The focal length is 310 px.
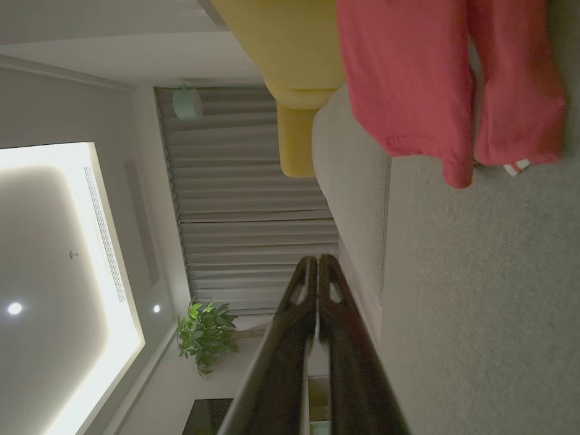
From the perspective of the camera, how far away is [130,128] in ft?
11.758

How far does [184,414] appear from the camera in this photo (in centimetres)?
279.4

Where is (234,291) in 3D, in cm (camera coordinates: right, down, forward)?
(-76.3, 103.8, 425.8)

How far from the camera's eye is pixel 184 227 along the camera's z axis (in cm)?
404.6

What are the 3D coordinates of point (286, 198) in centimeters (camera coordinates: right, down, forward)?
(-3.4, -23.1, 392.2)

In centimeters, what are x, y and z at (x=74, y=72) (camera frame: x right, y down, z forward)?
(-170.3, -114.5, 259.1)

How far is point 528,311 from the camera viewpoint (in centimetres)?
13.8

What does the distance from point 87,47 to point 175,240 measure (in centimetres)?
249.1

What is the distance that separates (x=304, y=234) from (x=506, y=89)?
391.2 centimetres

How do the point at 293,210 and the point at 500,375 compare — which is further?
the point at 293,210

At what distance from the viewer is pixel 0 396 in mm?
2009

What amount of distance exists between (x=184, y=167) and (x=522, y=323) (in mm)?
4011

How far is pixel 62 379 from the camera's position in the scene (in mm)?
2547

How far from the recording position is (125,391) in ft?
10.028

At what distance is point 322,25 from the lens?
576 millimetres

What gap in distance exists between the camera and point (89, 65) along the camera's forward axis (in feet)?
7.869

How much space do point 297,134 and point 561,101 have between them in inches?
109.68

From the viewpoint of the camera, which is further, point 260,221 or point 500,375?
point 260,221

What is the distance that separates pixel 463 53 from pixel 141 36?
2.020 m

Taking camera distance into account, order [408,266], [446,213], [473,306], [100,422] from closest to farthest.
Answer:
[473,306], [446,213], [408,266], [100,422]

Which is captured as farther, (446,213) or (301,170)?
(301,170)

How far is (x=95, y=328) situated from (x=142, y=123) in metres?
2.232

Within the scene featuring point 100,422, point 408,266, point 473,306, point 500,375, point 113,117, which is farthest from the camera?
point 113,117
